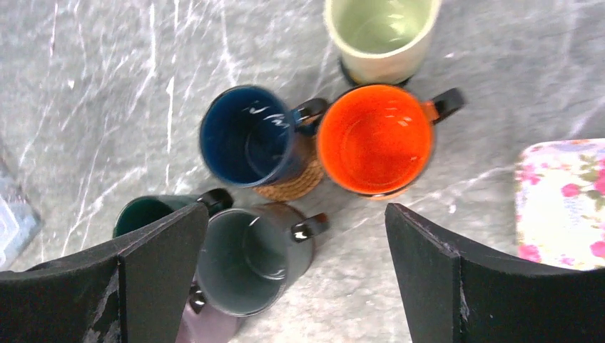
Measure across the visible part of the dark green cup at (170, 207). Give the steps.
Real size: about 11.3 cm
Edges: (117, 219), (230, 194)
Apparent size = sqrt((230 - 117)^2 + (219 - 194)^2) = 116 px
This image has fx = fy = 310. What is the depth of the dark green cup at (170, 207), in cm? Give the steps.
Depth = focal length * real size / apparent size = 310 * 11.3 / 116 = 30.2 cm
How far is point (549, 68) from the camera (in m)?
0.286
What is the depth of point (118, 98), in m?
0.428
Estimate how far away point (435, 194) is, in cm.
30.7
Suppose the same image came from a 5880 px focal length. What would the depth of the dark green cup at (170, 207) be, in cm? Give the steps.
Depth = focal length * real size / apparent size = 5880 * 11.3 / 116 = 572.8 cm
